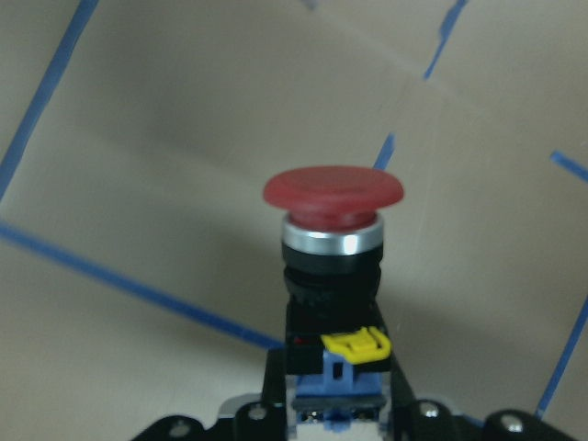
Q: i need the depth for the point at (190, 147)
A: 282 millimetres
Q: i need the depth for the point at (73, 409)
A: 291 millimetres
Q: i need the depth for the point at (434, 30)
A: 313 millimetres
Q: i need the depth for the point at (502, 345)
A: 358 millimetres
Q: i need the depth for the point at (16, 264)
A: 271 millimetres
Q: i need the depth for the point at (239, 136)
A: 289 millimetres
